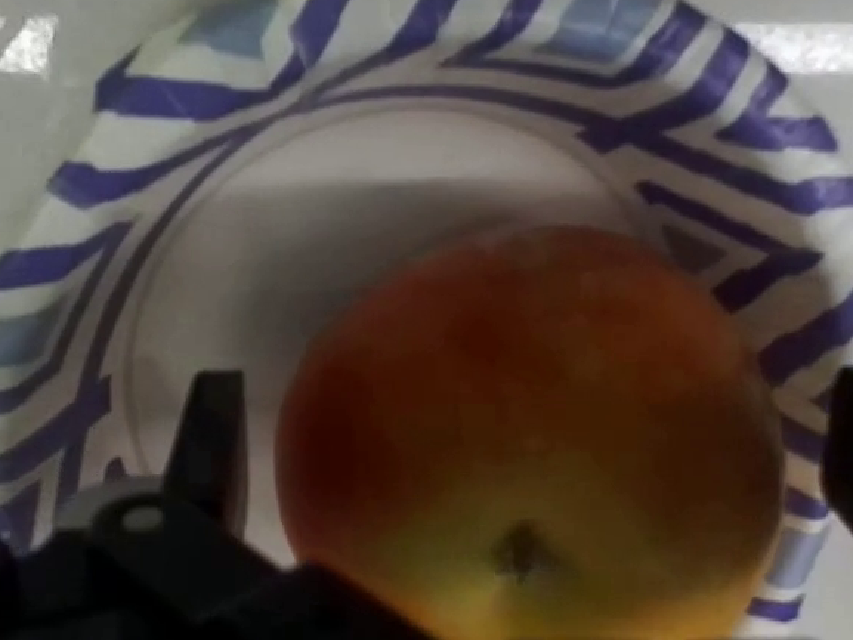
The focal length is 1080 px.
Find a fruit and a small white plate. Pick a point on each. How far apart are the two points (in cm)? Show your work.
Fruit: at (529, 460), depth: about 14.4 cm
Small white plate: at (430, 93), depth: about 16.9 cm
Offset across the image: about 5.4 cm
Depth offset = 16.9 - 14.4 = 2.5 cm
Total distance = sqrt(offset across the image^2 + depth offset^2) = sqrt(5.4^2 + 2.5^2) = 6.0 cm
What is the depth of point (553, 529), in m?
0.144
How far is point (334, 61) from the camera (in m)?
0.139
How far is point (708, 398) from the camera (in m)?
0.149
